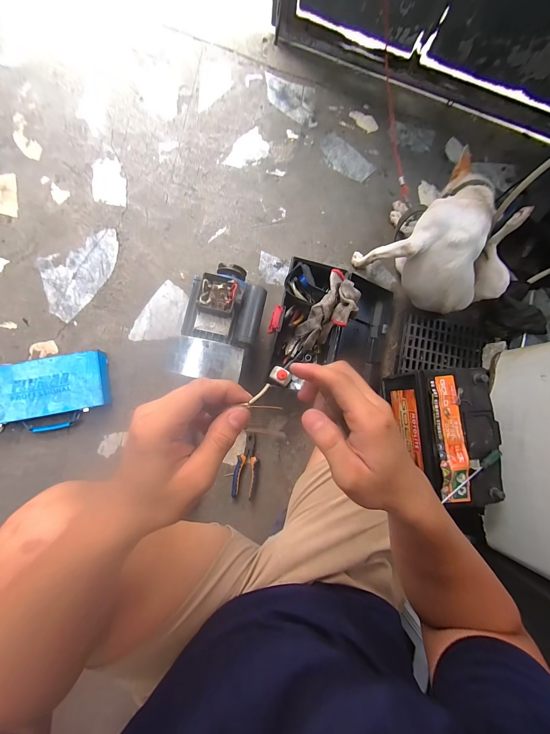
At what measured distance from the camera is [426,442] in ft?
1.984

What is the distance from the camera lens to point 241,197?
0.863 meters

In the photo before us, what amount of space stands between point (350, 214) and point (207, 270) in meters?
0.513

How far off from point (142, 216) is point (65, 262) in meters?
0.263

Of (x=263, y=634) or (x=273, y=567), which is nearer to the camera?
(x=263, y=634)

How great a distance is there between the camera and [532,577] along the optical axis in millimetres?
584

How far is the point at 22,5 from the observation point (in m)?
0.887

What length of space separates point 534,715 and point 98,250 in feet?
3.656

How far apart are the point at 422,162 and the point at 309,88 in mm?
471

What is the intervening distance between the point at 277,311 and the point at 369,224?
477 mm

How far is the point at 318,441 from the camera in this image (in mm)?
222

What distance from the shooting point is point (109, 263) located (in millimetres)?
797

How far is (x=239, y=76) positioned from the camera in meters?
0.917

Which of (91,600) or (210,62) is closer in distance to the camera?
(91,600)

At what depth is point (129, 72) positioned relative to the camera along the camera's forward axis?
867 mm

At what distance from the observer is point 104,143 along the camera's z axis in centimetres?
83.9

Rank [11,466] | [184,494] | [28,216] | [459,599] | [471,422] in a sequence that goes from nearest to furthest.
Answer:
1. [184,494]
2. [459,599]
3. [471,422]
4. [11,466]
5. [28,216]

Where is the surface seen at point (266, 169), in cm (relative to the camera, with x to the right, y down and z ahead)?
(-2.7, -64.9, 88.3)

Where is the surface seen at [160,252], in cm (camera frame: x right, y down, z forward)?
(-34.9, -34.8, 81.5)

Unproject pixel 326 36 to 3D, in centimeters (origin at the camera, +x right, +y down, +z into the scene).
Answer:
(18.1, -116.3, 94.3)

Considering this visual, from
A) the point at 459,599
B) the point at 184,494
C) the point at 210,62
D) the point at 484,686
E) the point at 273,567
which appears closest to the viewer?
the point at 184,494

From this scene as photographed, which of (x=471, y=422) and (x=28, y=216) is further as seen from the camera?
(x=28, y=216)

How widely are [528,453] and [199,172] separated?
1.183 meters
